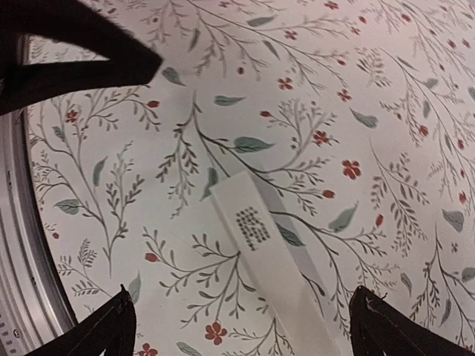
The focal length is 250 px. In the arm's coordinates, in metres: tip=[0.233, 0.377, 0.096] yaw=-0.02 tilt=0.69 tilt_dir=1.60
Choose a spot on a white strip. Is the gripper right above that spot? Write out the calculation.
White strip: pixel (272, 270)
Where the gripper would land: (246, 276)
Error right in the image ~ 0.018 m
Error up in the image ~ 0.006 m
Image right, in the arm's axes = (cos(yaw), sin(yaw)) = (cos(-0.02), sin(-0.02)) = (1.000, -0.020)
Image up, in the arm's axes = (-sin(yaw), cos(yaw)) = (0.020, 1.000)
Move = error right * image right + error up * image up = 0.018 * (1.000, -0.020) + 0.006 * (0.020, 1.000) = (0.018, 0.006) m
Target = tip + move = (0.233, 0.377) + (0.018, 0.006) = (0.251, 0.383) m
Length of the move = sqrt(0.018**2 + 0.006**2) = 0.019 m
Lined up (within 0.02 m)? 0.019 < 0.02, so yes
